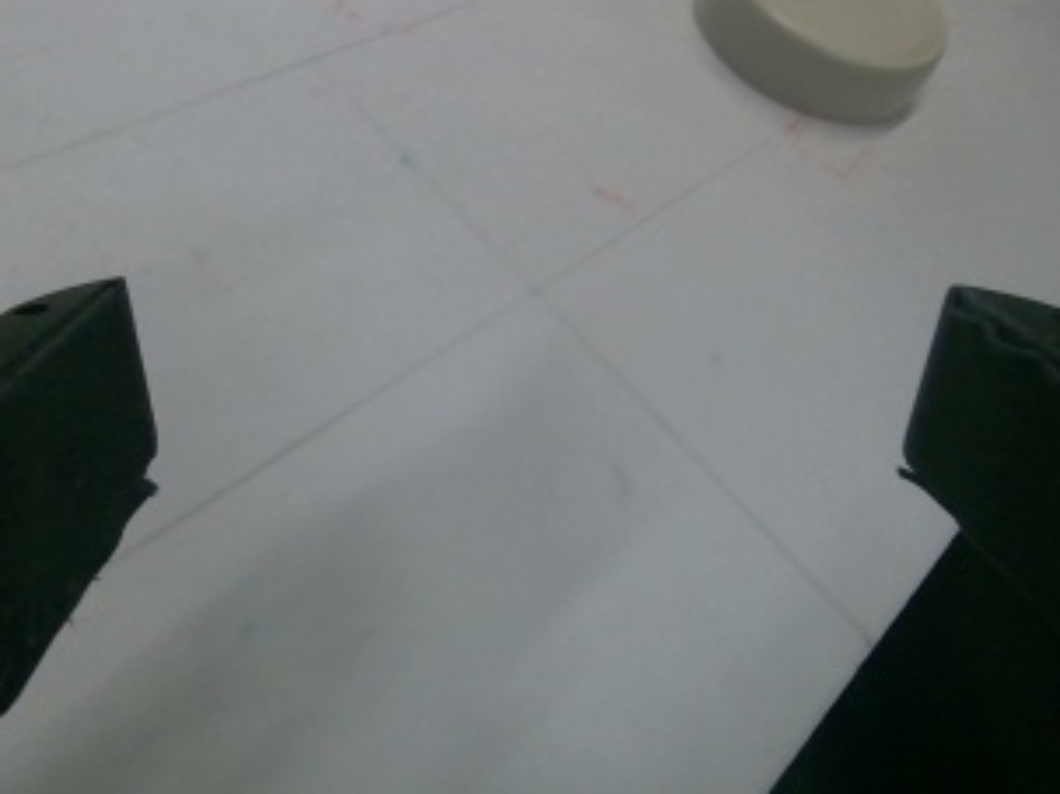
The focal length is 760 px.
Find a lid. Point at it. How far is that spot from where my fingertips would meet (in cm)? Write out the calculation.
Where the fingertips would meet: at (516, 345), depth ≈ 10.8 cm
Lid: at (823, 29), depth ≈ 23.7 cm
Ahead = object depth - fingertip depth = 23.7 - 10.8 = 12.9 cm
Right of the fingertips ≈ 10.2 cm
Down from the fingertips ≈ -10.5 cm
Straight-line distance = √(ahead² + right² + down²) = √(12.9² + 10.2² + (-10.5)²) = 19.5 cm
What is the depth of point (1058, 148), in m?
0.272
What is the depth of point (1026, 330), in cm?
6.9
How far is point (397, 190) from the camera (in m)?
0.192
